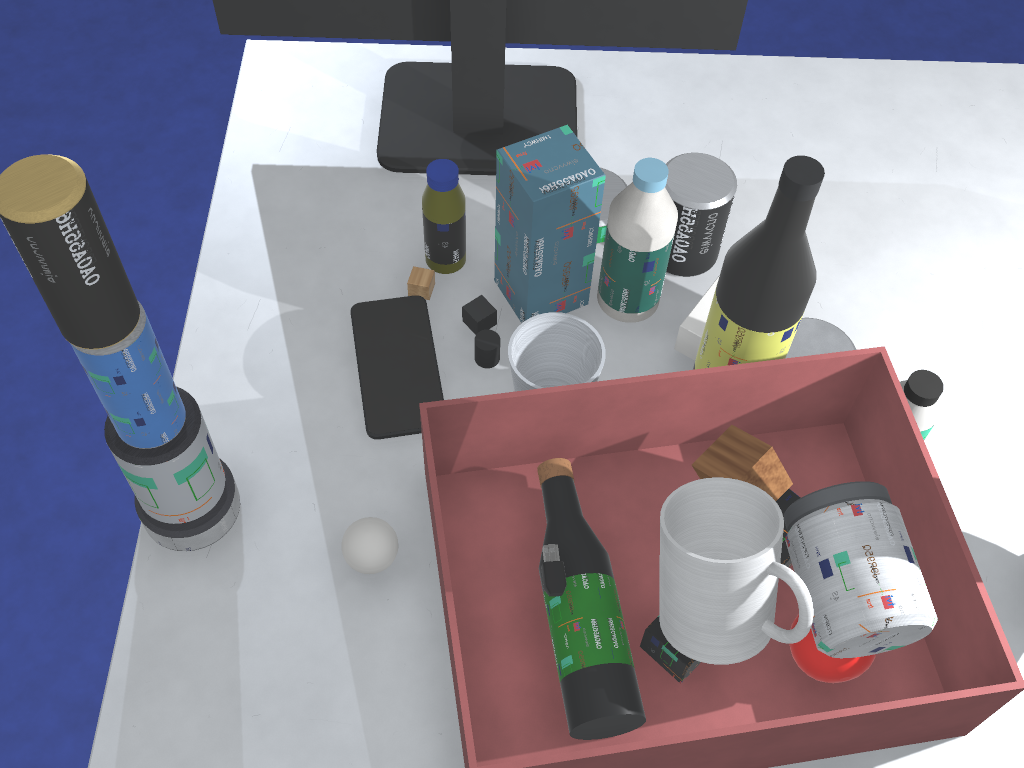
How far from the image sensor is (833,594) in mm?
810

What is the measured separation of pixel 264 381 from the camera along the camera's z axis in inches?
42.09

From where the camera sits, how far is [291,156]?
4.036 feet

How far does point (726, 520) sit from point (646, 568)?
0.390 ft

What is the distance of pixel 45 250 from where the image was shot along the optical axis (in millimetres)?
658

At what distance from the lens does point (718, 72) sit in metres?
1.321

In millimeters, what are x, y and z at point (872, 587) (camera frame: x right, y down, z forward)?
(256, 145, 799)

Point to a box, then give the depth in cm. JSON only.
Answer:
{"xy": [546, 223], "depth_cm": 98.7}

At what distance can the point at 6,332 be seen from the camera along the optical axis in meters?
2.095

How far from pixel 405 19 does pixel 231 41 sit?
1.552m

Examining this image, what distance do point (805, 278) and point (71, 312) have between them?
546 millimetres

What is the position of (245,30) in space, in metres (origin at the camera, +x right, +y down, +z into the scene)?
(-0.276, -0.366, 1.162)

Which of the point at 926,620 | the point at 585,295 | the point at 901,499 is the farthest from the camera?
the point at 585,295

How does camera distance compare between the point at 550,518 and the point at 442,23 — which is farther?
the point at 442,23

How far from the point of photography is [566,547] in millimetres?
916

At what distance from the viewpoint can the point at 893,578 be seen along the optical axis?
80.2cm

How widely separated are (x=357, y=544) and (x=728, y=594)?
1.017 ft

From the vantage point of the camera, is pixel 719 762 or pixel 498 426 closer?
pixel 719 762
